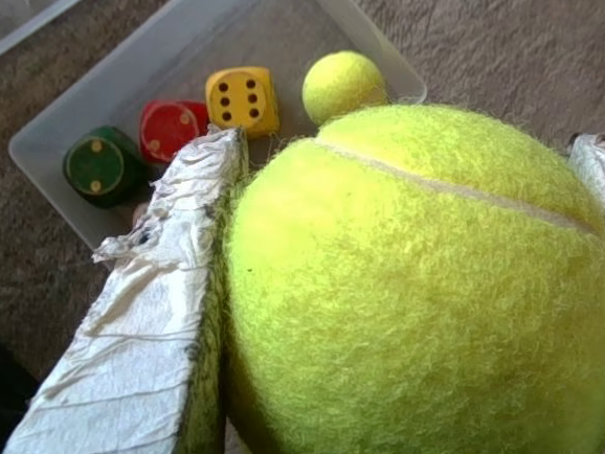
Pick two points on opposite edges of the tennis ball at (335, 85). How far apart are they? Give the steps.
Actual span ≈ 6.1 cm
Edges: (303, 97), (379, 71)
Span in pixels = sqrt((379 - 303)^2 + (97 - 71)^2) = 80 px
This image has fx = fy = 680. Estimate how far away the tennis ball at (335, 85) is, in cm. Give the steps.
Distance = focal length * actual span / span in pixels = 680 * 6.1 / 80 = 51.9 cm
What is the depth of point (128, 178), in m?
0.520
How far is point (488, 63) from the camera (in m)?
0.565
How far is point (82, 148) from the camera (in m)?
0.515
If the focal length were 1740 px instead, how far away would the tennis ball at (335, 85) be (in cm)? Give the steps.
Distance = focal length * actual span / span in pixels = 1740 * 6.1 / 80 = 132.7 cm
